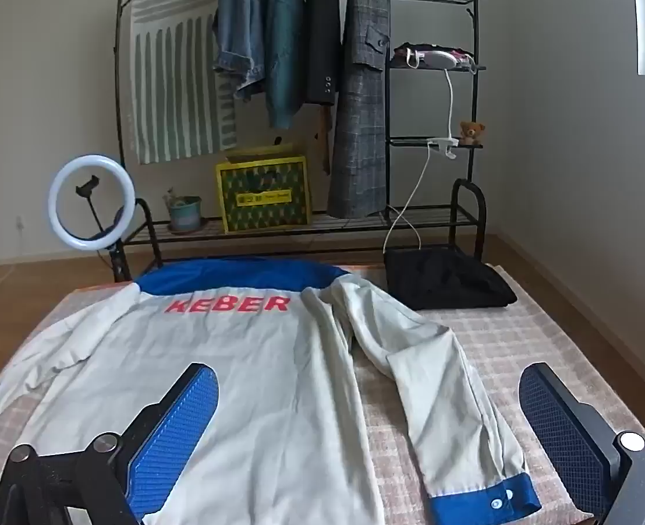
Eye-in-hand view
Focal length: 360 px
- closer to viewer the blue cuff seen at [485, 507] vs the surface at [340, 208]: The blue cuff seen at [485, 507]
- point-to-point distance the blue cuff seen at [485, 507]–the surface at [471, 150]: 122.3 centimeters
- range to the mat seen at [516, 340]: 53.4 centimeters
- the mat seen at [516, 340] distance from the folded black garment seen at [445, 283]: 17.1 centimeters
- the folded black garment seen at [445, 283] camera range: 63.5 centimeters
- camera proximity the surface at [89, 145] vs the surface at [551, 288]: The surface at [551, 288]
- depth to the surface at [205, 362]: 52.4 centimeters
